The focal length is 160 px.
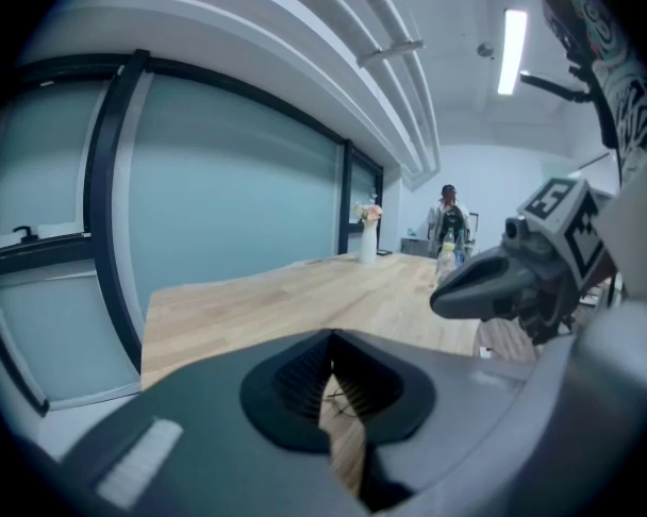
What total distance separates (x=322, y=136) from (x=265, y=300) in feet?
4.95

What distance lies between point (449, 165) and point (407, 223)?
140.9cm

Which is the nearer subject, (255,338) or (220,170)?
(255,338)

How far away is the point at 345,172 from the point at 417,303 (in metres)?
1.45

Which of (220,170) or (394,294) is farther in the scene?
(220,170)

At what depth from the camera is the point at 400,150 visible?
73.04 inches

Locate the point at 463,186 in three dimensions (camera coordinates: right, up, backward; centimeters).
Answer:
(246.9, 124.9, -213.1)

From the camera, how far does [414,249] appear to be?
2.48 meters

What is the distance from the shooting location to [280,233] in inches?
45.26

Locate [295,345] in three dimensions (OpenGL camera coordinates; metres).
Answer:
(-0.017, -0.052, -0.089)

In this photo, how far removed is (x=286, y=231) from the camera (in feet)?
3.91

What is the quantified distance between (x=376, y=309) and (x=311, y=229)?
1.08m

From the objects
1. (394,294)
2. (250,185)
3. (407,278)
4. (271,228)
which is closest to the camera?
(394,294)

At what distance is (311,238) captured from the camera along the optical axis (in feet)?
4.63

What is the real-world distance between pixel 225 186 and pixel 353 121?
1.13m

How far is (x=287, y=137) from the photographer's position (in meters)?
1.01

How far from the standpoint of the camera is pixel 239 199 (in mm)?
875

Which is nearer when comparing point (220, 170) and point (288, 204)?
point (220, 170)

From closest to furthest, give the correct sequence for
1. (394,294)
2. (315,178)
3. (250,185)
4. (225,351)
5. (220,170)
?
1. (225,351)
2. (394,294)
3. (220,170)
4. (250,185)
5. (315,178)

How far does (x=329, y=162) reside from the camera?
1406 millimetres

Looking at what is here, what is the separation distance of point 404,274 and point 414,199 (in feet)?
9.04

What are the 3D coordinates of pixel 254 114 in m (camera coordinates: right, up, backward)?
(-0.456, 0.935, -0.781)

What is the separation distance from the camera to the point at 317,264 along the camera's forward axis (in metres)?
0.83
